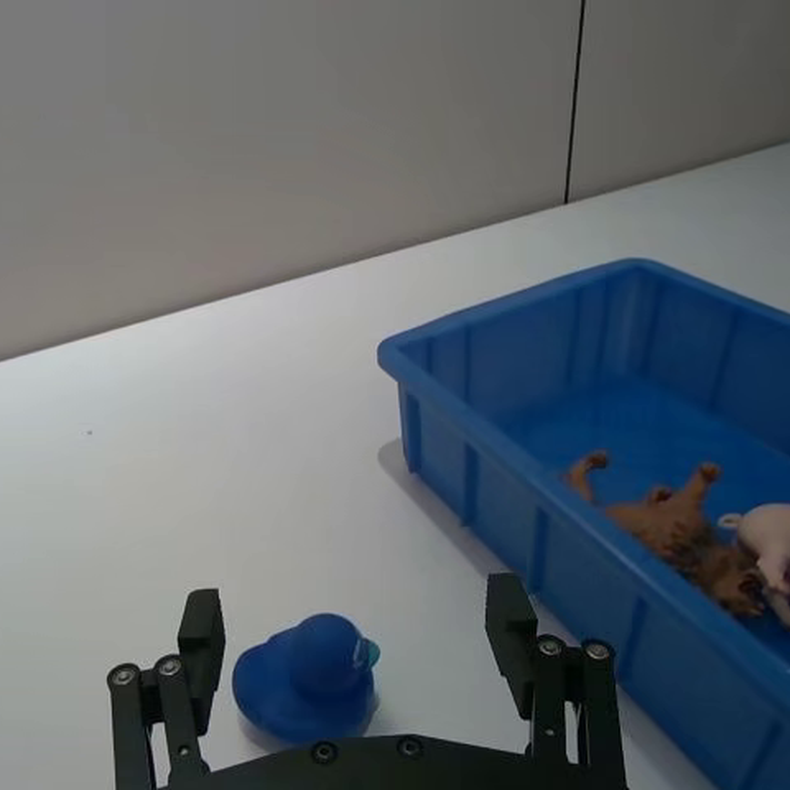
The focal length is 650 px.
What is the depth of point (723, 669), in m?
0.171
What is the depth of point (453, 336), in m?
0.330
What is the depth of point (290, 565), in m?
0.303
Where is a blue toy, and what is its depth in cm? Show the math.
Position in the image: (306, 675)
Edge pixels: (232, 691), (374, 668)
Span in pixels = √((374 − 232)² + (691 − 668)²) = 144 px
Real span ≈ 5.1 cm
Distance = focal length × real span / span in pixels = 650 × 5.1 / 144 = 23.0 cm
